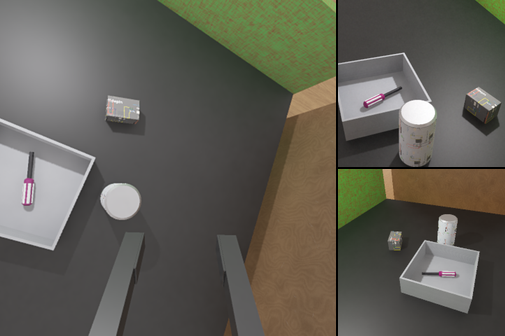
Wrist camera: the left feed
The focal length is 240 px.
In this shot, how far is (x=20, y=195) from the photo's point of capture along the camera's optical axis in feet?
1.633

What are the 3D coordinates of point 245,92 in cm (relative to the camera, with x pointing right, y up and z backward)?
(22.7, 22.2, -68.9)

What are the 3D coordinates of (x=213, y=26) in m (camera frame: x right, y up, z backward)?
(0.124, 0.379, -0.637)

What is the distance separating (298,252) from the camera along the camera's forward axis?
0.642m

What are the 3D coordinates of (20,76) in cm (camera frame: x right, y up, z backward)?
(-29.8, 18.7, -51.4)

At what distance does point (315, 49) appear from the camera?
576 mm

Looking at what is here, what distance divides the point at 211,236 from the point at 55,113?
47.0 centimetres

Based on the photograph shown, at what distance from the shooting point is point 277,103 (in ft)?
2.382

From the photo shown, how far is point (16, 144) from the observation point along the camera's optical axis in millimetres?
501

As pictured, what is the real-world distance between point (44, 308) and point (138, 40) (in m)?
0.627

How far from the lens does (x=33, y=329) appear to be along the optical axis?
49.4cm

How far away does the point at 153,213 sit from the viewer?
0.583m

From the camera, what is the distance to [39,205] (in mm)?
507

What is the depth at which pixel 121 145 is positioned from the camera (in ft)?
1.865

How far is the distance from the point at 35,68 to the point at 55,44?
0.070 metres

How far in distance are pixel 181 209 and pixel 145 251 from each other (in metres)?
0.129
